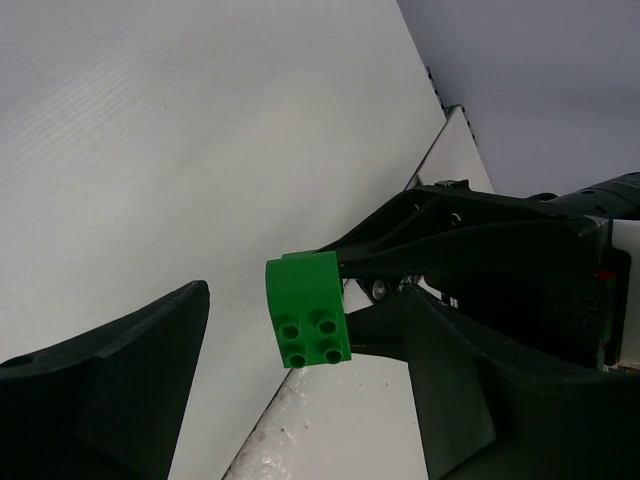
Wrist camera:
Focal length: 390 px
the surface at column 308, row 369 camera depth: 46 cm
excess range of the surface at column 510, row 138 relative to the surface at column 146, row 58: 36 cm
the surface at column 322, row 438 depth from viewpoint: 48 cm
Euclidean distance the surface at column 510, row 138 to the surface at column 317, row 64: 41 cm
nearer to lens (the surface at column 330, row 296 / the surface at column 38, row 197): the surface at column 330, row 296
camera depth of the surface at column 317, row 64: 45 cm
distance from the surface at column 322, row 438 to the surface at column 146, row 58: 45 cm
